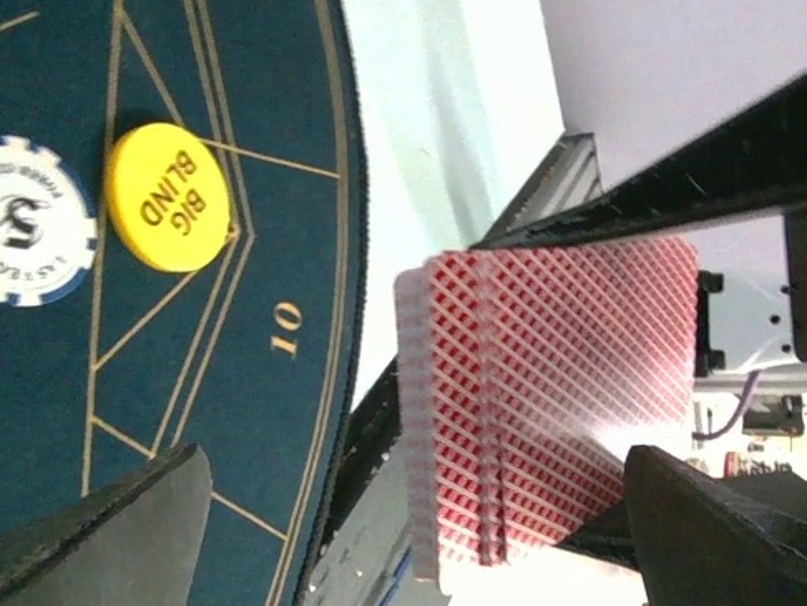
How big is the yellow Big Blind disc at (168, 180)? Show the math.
Actual span ~ 5.1 cm
Edge pixels: (168, 123), (168, 273)
Span in pixels = 273 - 123 = 150 px
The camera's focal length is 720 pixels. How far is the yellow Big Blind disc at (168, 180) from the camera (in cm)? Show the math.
Distance from the camera = focal length * actual span / span in pixels = 720 * 5.1 / 150 = 24.5 cm
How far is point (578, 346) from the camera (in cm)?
15.3
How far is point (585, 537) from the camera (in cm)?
15.9
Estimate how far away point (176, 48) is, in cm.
25.3
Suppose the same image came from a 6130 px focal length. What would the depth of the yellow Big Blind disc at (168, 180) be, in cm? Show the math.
Distance from the camera = focal length * actual span / span in pixels = 6130 * 5.1 / 150 = 208.4 cm
